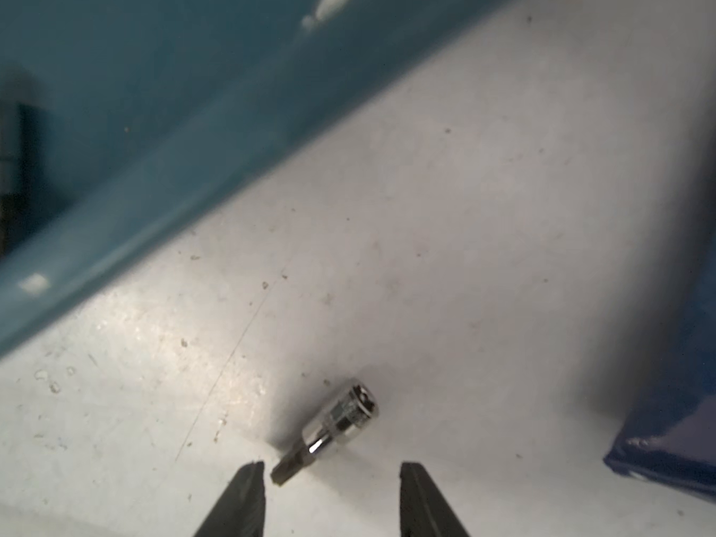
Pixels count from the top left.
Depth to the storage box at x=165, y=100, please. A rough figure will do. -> 9 cm
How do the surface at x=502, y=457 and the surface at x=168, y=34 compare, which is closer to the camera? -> the surface at x=168, y=34
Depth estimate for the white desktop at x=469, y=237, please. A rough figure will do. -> 10 cm
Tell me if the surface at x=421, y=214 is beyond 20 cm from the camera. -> no
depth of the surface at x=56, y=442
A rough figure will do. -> 10 cm
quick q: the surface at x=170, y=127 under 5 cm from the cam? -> no
